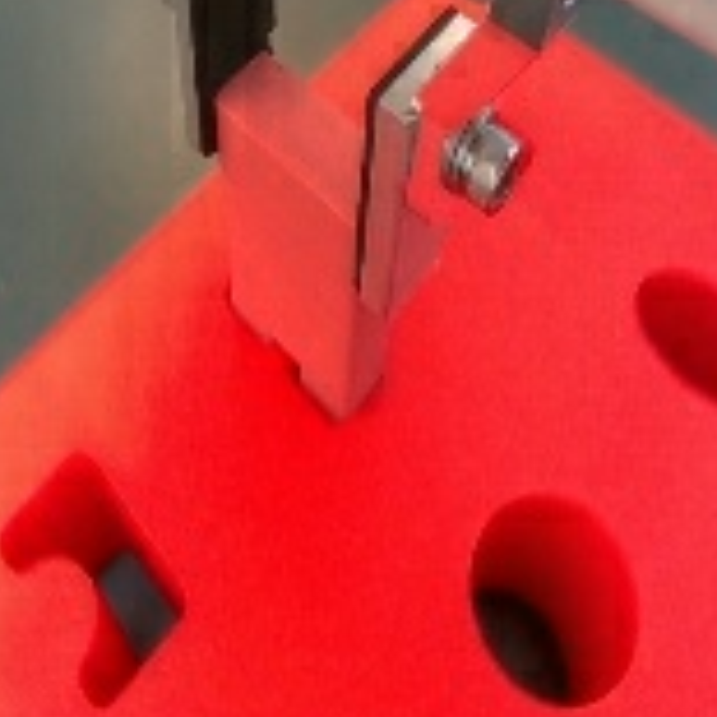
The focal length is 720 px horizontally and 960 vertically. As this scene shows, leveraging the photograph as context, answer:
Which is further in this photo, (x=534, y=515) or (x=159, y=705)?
(x=534, y=515)

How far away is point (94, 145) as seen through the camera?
10.50 inches

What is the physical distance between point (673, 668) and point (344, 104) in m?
0.138

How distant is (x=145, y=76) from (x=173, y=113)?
0.81 inches

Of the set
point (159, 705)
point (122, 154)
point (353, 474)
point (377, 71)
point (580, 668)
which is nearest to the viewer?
point (159, 705)

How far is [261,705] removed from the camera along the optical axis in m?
0.147

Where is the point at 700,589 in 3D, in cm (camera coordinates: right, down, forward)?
(7.2, 3.7, 16.4)

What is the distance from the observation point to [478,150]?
10.7cm

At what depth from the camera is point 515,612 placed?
0.205 meters

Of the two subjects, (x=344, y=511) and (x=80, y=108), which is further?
(x=80, y=108)

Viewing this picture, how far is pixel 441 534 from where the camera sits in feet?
0.540

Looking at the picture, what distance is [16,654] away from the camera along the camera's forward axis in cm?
14.7

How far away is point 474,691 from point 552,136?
0.397 ft

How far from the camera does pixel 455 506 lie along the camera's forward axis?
168mm

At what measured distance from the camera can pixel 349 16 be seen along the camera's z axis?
0.303 metres

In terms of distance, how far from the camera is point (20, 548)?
0.534 feet

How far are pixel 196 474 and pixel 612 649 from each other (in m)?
0.098

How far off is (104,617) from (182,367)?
0.048 metres

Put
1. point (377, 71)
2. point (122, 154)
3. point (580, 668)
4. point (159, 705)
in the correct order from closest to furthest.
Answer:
point (159, 705)
point (580, 668)
point (377, 71)
point (122, 154)

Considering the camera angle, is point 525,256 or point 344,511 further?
point 525,256

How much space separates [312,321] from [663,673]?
91 millimetres

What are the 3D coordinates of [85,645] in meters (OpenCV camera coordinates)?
(-0.058, 0.046, 0.149)

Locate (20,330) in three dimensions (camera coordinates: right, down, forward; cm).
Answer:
(-11.5, -0.7, 23.3)
